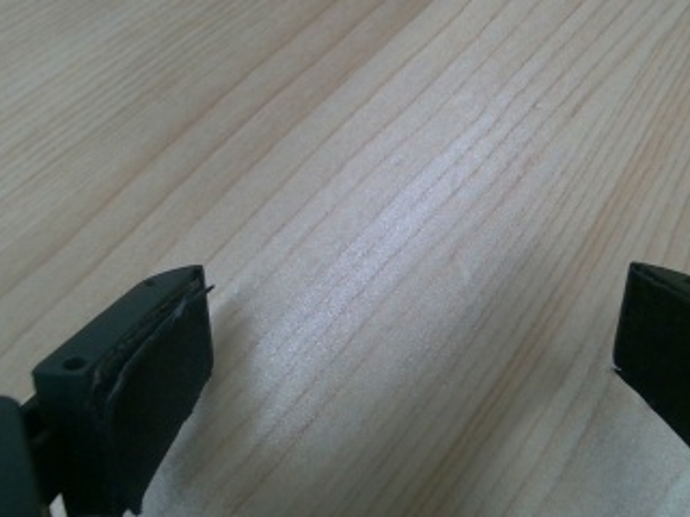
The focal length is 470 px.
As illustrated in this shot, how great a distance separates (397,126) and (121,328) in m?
0.088

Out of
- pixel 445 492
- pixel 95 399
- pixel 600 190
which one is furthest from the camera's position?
pixel 600 190

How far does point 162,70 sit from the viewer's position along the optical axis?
133 mm

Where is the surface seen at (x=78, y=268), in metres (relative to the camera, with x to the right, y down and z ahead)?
(-0.065, 0.002, 0.116)

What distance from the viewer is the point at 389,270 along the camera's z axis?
0.115 m

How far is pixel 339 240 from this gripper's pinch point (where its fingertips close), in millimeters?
20

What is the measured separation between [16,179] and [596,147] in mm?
154

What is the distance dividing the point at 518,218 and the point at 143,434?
96 millimetres

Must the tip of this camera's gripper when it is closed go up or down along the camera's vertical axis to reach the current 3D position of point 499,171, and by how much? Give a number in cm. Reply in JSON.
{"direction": "up", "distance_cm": 3.1}

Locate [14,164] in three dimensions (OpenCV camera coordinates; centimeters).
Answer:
(-8.6, -2.4, 12.5)

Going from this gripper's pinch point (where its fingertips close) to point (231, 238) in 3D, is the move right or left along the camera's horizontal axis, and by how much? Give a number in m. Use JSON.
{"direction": "left", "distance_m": 0.042}

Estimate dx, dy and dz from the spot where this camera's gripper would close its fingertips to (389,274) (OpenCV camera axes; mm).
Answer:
(-3, -4, 2)

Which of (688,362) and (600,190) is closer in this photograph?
(688,362)

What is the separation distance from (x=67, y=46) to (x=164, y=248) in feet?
0.230

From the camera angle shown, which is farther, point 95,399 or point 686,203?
point 686,203

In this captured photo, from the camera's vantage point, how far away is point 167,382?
78 mm

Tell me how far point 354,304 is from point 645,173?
0.086m

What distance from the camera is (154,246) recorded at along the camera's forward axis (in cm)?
11.8

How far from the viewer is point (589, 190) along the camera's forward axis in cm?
12.0

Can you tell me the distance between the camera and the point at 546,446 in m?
0.102

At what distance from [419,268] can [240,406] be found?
0.173 ft

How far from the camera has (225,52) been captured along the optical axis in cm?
13.5

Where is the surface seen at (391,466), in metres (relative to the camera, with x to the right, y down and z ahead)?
(0.010, 0.045, 0.102)

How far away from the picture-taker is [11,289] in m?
0.115

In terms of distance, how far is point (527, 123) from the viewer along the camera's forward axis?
127 millimetres

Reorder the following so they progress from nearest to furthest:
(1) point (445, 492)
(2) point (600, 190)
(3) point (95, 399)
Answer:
(3) point (95, 399) < (1) point (445, 492) < (2) point (600, 190)

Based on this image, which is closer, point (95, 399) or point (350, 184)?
point (95, 399)
